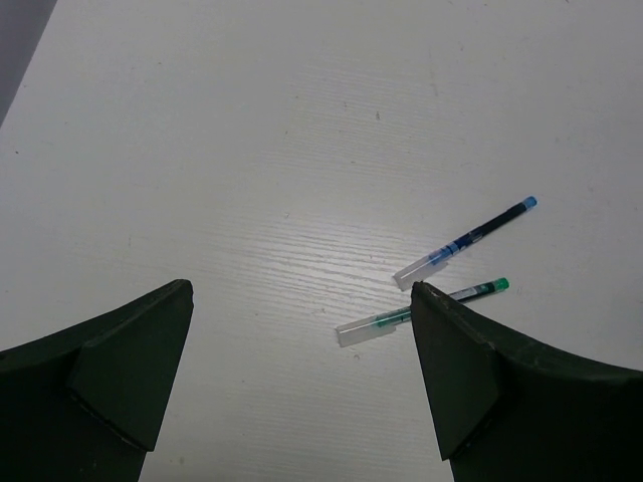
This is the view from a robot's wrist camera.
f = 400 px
camera depth of the point at (319, 97): 36.0 centimetres
the point at (176, 21) depth from viewpoint: 37.9 centimetres
viewer distance to the point at (556, 21): 39.9 centimetres
the point at (276, 313) z distance from camera: 30.1 centimetres
closest to lens, the point at (86, 429) or the point at (34, 246): the point at (86, 429)
depth at the point at (205, 390): 28.4 centimetres
